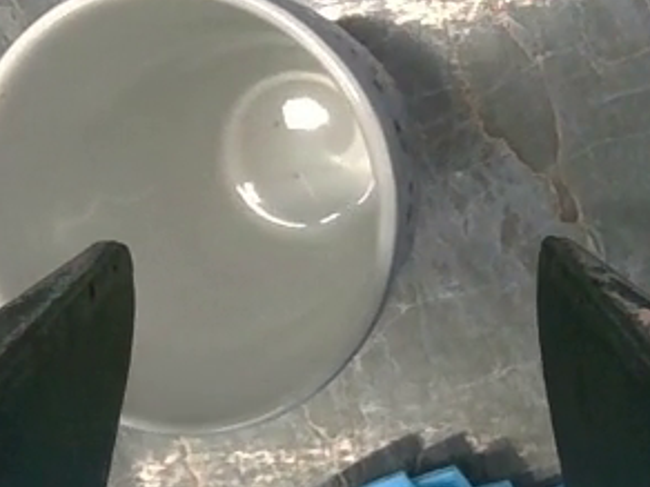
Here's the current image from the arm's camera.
What's the distance from my viewpoint to the spot at pixel (406, 36)? Roughly is fine. Say it as you would aloud. -> twenty-two centimetres
What's the distance from my viewpoint to the spot at pixel (370, 25)? Roughly is fine. Say it as you would aloud. -> twenty-two centimetres
What's the distance from my viewpoint to the spot at pixel (515, 283)? Roughly is fine. Say it as you would aloud. -> twenty-two centimetres
What's the distance from my viewpoint to the spot at pixel (452, 107)? Roughly is fine. Say it as you would aloud. -> twenty-two centimetres
What's the distance from my viewpoint to the spot at pixel (582, 45)? Roughly is fine. Say it as you would aloud. -> twenty-one centimetres
What's the distance from my viewpoint to the spot at pixel (635, 85)? Roughly is fine. Say it as you would aloud. -> twenty-one centimetres
